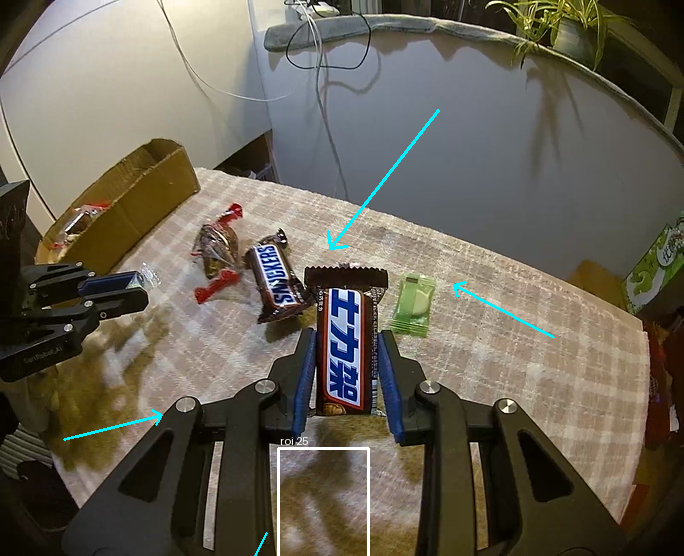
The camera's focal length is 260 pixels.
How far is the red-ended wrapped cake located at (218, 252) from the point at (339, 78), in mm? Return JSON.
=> {"result_mm": 540}
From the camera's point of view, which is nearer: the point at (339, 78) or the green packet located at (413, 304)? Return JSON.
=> {"result": "green packet located at (413, 304)"}
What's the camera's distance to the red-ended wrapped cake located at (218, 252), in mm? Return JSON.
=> {"result_mm": 182}
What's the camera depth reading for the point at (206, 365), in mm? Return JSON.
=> {"result_mm": 156}
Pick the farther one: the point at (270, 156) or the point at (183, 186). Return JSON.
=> {"result": "point at (270, 156)"}
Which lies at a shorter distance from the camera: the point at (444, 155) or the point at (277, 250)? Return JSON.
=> {"result": "point at (277, 250)"}
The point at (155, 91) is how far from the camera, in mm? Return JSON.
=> {"result_mm": 337}
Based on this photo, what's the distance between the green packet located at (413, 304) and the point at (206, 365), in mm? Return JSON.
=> {"result_mm": 150}
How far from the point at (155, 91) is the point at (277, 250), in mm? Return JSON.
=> {"result_mm": 503}
